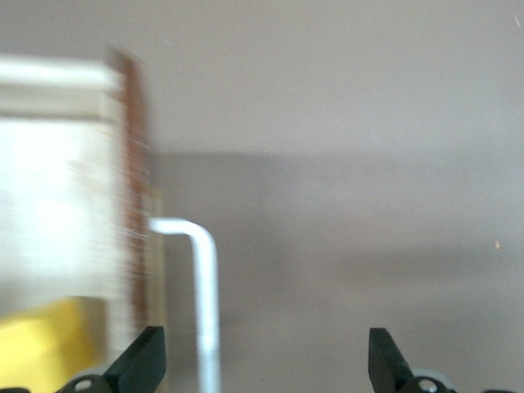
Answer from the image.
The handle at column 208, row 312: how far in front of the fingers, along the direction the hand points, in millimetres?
179 millimetres

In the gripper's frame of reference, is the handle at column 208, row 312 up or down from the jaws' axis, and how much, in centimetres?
4.9 centimetres down

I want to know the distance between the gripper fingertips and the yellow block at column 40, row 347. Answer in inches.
6.7 inches

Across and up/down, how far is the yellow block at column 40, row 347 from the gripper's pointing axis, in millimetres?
156 millimetres to the left, 30 millimetres down

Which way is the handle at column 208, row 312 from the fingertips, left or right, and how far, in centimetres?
7.1 centimetres to the left

